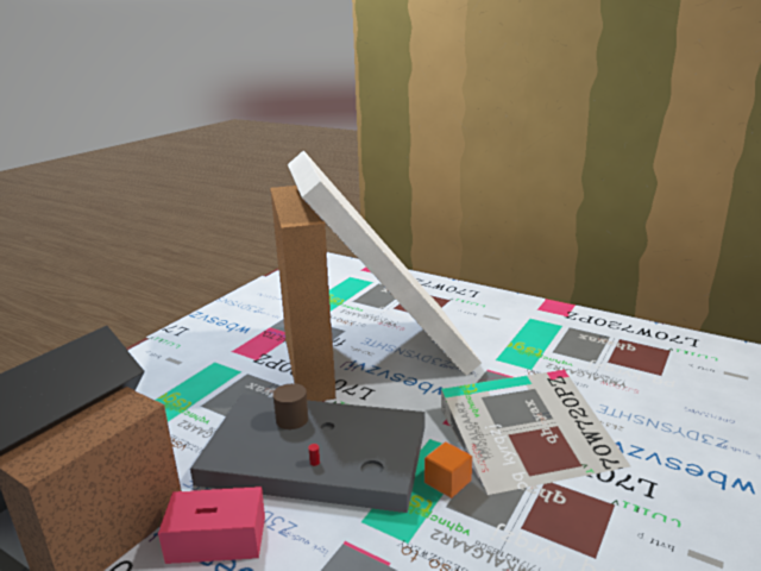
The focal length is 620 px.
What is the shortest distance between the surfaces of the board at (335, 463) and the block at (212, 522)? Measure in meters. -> About 0.020 m
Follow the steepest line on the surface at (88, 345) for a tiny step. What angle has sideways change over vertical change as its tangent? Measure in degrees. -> About 52°
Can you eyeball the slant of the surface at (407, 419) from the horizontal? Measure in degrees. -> About 0°
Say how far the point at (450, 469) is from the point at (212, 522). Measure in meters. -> About 0.164 m
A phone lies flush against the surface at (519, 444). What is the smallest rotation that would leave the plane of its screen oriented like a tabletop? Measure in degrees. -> About 11°
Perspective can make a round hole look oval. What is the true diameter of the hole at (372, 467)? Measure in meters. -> About 0.017 m
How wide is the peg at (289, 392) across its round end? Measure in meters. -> About 0.027 m
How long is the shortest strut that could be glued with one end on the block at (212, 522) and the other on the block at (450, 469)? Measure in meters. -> About 0.117 m
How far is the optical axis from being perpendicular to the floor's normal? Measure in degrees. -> About 24°
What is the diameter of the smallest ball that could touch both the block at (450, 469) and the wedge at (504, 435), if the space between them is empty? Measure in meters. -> About 0.007 m
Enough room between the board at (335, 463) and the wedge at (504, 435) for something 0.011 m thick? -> Yes
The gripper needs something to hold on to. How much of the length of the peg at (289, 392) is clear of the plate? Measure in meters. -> About 0.026 m
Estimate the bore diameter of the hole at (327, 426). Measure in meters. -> About 0.011 m
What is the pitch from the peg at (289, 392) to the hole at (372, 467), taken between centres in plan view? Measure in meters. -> About 0.089 m
